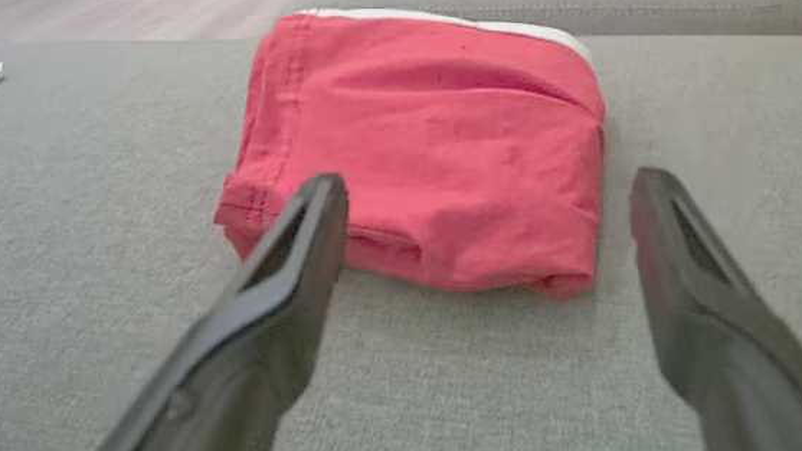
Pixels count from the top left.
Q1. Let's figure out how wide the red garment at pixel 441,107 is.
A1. 15.3 centimetres.

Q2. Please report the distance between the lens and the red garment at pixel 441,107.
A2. 29.8 centimetres.

